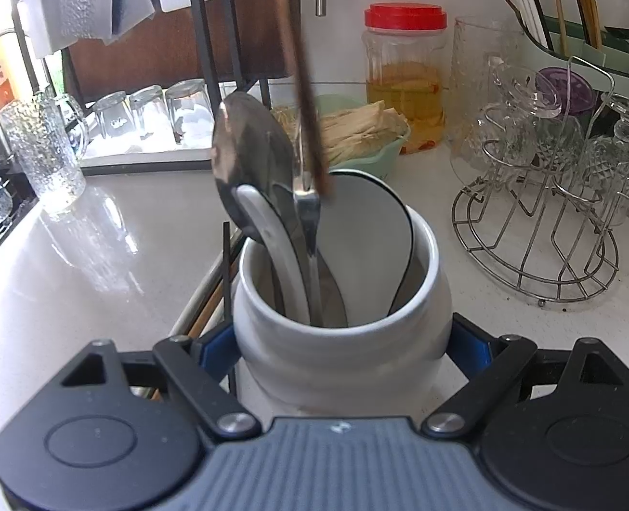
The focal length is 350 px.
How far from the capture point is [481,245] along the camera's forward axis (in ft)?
0.891

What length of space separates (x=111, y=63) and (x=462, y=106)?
1.602ft

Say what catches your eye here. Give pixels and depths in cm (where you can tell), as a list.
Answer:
- crock (341, 351): 8.8 cm
- spoon (249, 167)

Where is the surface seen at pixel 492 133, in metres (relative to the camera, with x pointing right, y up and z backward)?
(0.145, 0.099, -0.253)

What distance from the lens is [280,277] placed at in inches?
4.19

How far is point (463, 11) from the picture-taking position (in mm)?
336

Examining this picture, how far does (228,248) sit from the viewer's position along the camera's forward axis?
0.296m

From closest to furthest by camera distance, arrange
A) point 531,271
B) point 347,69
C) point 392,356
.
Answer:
point 392,356 → point 531,271 → point 347,69

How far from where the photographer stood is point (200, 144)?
42.1cm

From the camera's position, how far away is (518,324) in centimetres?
22.4

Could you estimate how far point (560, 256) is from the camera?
25.6 cm

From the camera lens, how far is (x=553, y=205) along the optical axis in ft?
0.975

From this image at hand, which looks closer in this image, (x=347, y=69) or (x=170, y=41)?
(x=170, y=41)

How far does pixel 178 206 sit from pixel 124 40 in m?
0.273

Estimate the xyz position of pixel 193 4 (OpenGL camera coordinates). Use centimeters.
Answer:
(-11.8, 23.0, -25.7)

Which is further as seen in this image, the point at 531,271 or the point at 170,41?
the point at 170,41

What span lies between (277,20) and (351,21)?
0.347ft

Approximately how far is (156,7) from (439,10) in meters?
0.317
